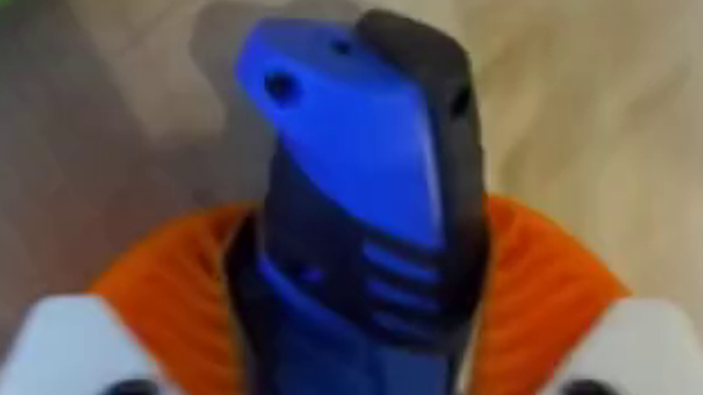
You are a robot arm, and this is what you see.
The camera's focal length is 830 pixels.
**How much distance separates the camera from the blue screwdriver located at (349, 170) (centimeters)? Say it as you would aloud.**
seventeen centimetres

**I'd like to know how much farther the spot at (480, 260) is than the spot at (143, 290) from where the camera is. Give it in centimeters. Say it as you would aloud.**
three centimetres

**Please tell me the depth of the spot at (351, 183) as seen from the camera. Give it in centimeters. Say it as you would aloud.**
seventeen centimetres

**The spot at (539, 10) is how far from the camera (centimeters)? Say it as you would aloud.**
twenty-three centimetres

